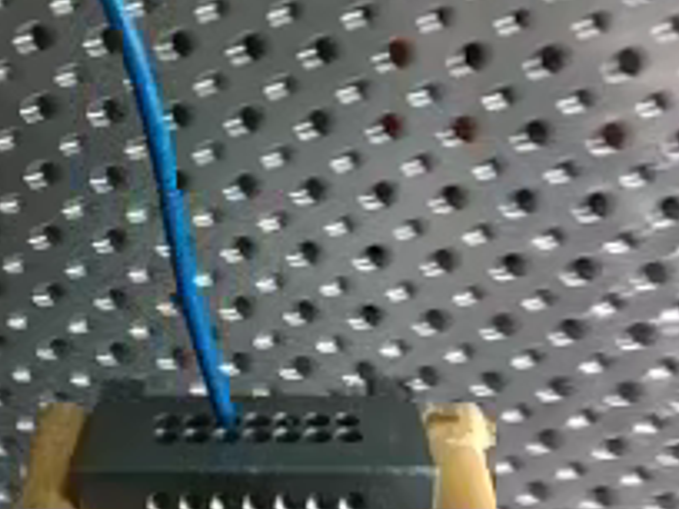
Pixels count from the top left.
Query: Figure out whether the black connector seen at (254, 474) or point (487, 94) is nearer the camera.
A: point (487, 94)
B: the black connector seen at (254, 474)
Result: B
Query: How far from the camera would you say point (247, 327) is?
A: 651 millimeters
B: 323 millimeters
C: 1312 millimeters
Result: B
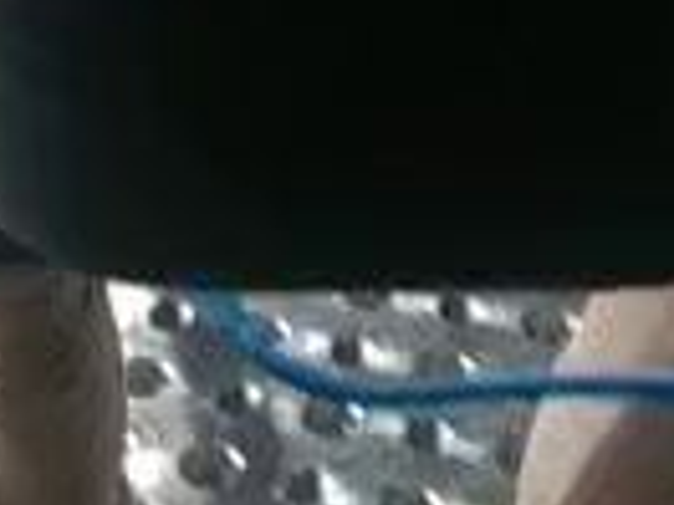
Query: How far from the camera would you say point (354, 451) is?
A: 143 millimeters
B: 215 millimeters
Result: B
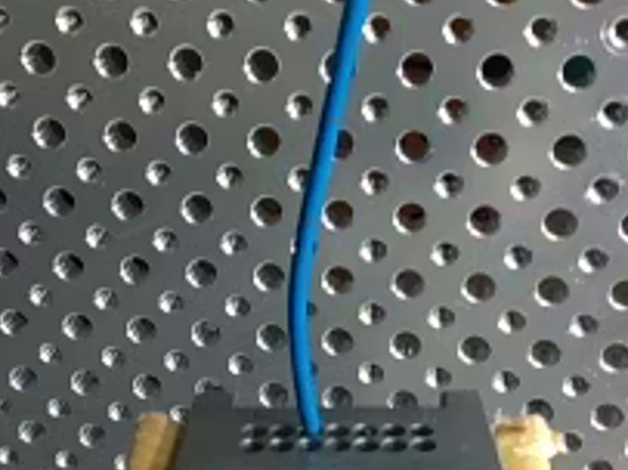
Query: How far from the camera would you say the dark connector seen at (335, 437) is?
A: 110 millimeters
B: 217 millimeters
C: 56 millimeters
D: 430 millimeters
Result: A
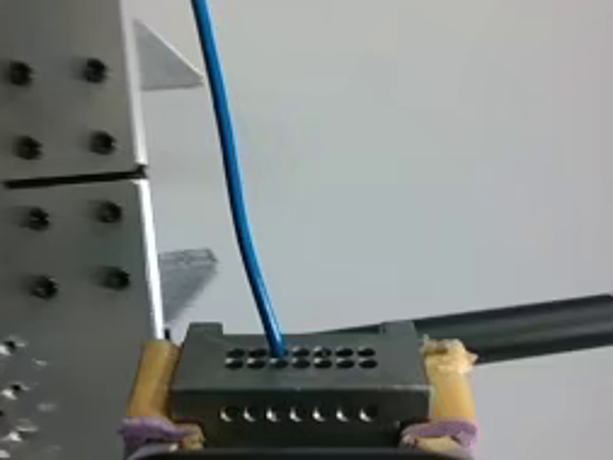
Query: How far from the camera would you say the black rod seen at (611, 313) is?
A: 292 millimeters
B: 412 millimeters
Result: B
